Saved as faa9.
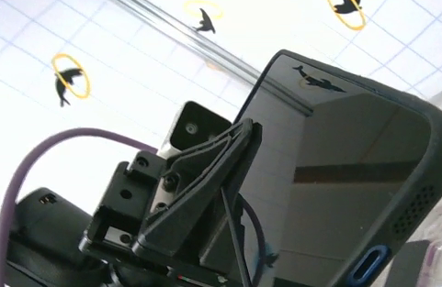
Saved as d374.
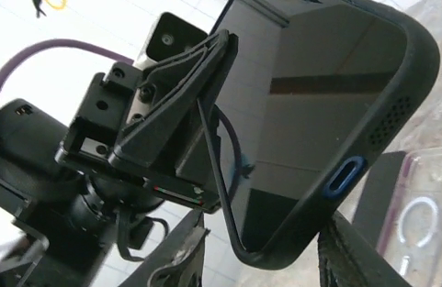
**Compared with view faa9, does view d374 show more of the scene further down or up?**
down

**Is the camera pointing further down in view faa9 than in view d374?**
no

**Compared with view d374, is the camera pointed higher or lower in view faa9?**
higher

